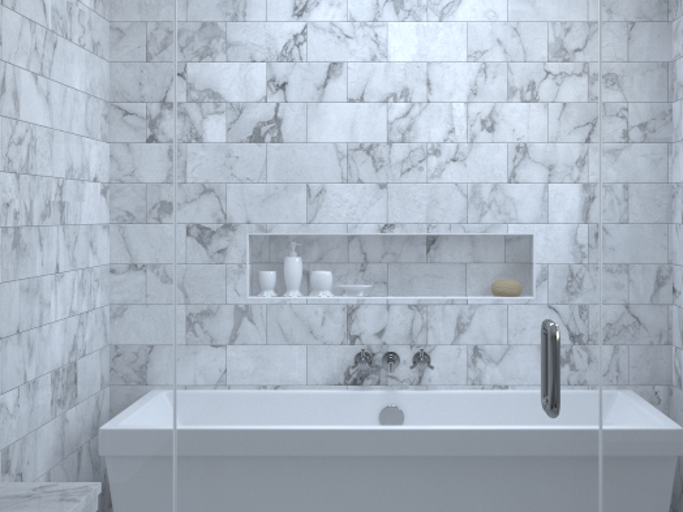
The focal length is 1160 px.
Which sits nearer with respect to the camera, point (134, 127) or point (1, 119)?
point (1, 119)

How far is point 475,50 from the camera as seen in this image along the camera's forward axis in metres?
6.91

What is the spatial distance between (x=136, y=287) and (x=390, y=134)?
1.69 meters

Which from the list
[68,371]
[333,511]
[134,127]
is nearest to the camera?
[333,511]

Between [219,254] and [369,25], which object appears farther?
[369,25]

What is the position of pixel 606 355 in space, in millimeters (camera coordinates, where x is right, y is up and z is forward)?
(1443, -538, 6254)

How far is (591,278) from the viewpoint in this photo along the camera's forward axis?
639cm

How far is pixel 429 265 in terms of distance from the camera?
6477 millimetres

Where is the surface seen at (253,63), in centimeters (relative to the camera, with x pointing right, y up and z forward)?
(-53, 116, 695)

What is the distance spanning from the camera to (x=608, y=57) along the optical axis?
691cm

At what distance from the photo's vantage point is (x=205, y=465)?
5395 millimetres

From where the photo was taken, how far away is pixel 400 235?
6.55 m

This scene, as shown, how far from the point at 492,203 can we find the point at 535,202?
25 cm

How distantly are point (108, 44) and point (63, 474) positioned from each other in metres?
2.73

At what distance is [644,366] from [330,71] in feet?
8.21

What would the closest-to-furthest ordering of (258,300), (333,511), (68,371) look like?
1. (333,511)
2. (68,371)
3. (258,300)

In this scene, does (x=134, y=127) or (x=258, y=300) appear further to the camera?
(x=134, y=127)

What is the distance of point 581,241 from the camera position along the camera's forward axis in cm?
646

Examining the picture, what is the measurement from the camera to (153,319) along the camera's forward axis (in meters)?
6.44

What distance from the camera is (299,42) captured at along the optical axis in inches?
275

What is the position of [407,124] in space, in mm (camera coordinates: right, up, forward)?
(385, 770, 6722)

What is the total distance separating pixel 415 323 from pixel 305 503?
1360 mm

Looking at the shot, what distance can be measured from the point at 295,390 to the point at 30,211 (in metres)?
1.64
